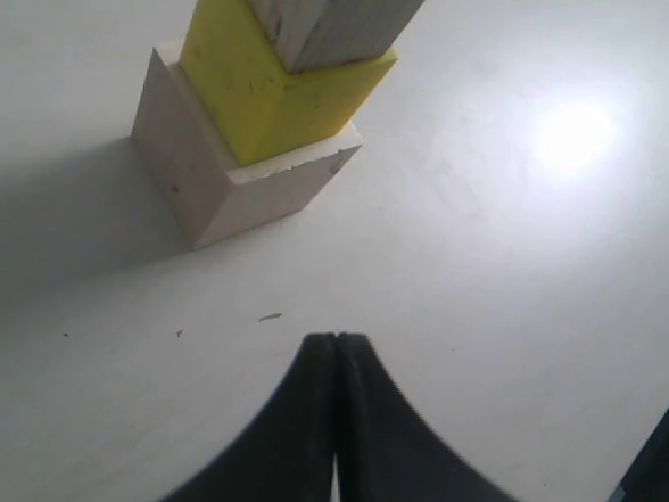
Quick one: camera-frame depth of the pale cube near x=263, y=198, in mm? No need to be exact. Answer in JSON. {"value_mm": 286}
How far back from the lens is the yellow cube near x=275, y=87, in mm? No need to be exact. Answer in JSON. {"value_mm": 208}
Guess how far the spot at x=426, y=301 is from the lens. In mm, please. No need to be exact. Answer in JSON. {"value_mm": 372}
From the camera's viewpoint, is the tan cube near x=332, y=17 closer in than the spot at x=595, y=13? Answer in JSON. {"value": true}
